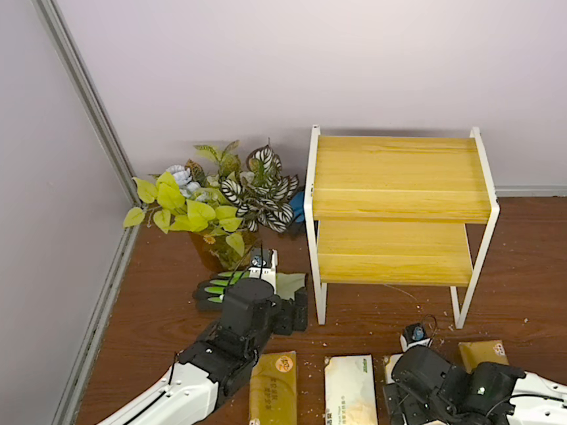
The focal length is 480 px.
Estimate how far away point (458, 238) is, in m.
0.927
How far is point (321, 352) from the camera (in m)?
0.963
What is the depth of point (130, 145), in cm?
116.5
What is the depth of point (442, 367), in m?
0.623
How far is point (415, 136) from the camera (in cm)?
114.5
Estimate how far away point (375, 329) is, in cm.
99.0
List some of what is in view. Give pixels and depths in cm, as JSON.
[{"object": "artificial green leafy plant", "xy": [221, 191], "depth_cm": 84.8}]
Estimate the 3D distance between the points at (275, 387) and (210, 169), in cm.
46.5
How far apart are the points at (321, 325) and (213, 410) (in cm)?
41.1
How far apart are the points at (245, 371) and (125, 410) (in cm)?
16.2
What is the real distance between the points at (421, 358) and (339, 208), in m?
0.260
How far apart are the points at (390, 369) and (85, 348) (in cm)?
71.7
